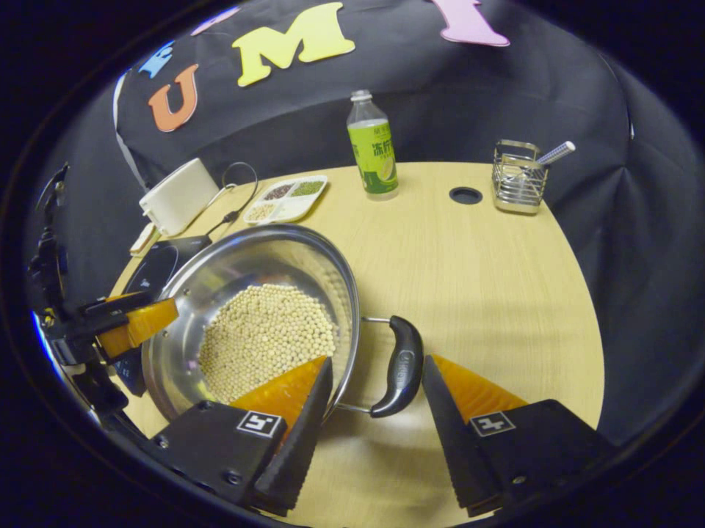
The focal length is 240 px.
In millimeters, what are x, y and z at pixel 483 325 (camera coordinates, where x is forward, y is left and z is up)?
(195, -126, -67)

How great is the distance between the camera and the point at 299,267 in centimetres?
26.2

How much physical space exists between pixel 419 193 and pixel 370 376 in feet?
1.11

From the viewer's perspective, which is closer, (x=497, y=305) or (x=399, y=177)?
(x=497, y=305)

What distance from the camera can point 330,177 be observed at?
51.2cm

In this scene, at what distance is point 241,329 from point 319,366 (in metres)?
0.17

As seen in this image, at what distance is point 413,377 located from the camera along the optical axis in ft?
0.41

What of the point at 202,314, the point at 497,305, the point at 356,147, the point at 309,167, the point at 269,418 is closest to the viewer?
the point at 269,418

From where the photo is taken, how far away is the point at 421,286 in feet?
0.82

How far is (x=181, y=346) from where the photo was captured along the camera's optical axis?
0.23 meters

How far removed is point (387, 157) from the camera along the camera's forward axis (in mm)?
329

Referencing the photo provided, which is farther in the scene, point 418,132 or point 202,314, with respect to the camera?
point 418,132

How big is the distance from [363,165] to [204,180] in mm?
552

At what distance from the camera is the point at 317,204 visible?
0.44 m

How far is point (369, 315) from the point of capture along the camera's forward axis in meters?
0.24

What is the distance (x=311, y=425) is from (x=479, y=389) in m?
0.08

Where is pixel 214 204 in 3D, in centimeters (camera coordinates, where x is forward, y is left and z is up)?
(61.0, 42.2, 20.3)

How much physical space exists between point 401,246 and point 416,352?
0.19 meters

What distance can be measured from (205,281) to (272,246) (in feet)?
0.38

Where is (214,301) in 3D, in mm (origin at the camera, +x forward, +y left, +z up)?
(279, 190, -56)

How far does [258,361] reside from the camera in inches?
8.77

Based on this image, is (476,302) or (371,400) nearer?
(371,400)

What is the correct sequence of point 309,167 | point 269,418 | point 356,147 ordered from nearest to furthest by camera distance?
point 269,418 < point 356,147 < point 309,167
